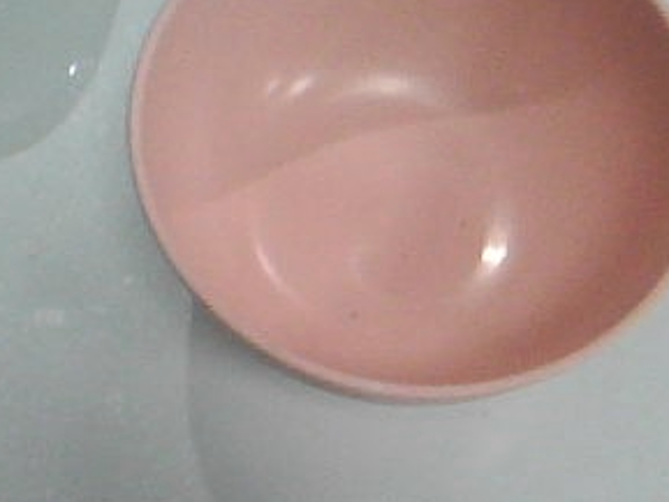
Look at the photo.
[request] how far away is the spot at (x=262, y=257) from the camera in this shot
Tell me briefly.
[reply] 30.5 centimetres or so.
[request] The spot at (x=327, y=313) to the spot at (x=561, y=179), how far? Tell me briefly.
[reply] I'd say 6.9 centimetres.
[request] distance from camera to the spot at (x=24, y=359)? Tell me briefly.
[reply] Roughly 29.8 centimetres from the viewpoint.
